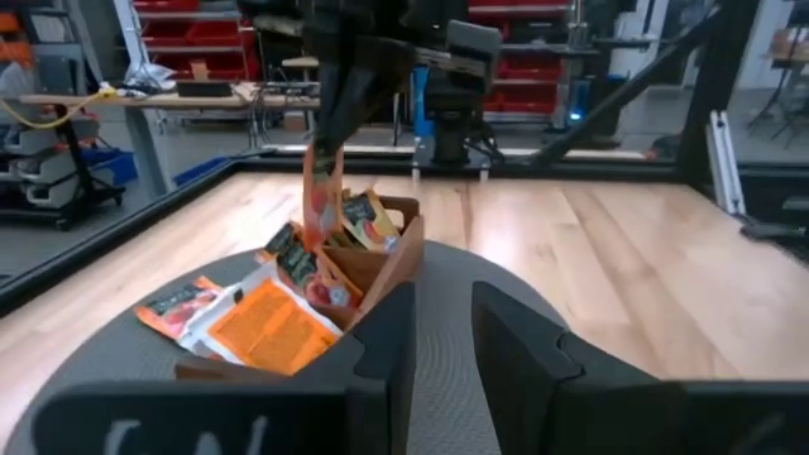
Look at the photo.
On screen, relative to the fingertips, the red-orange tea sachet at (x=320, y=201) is higher.
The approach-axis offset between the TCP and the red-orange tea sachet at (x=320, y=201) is 7 in.
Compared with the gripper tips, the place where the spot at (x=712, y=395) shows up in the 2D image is lower.
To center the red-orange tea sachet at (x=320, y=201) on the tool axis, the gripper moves 3 in left and 1 in down.
